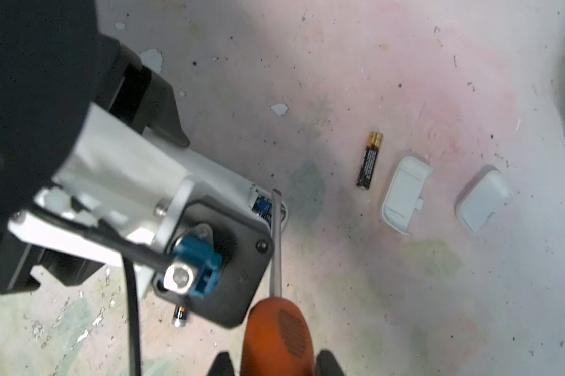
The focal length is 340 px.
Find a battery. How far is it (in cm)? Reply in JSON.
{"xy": [374, 142], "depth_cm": 26.8}
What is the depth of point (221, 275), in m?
0.105
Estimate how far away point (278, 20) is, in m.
0.273
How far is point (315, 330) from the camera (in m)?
0.252
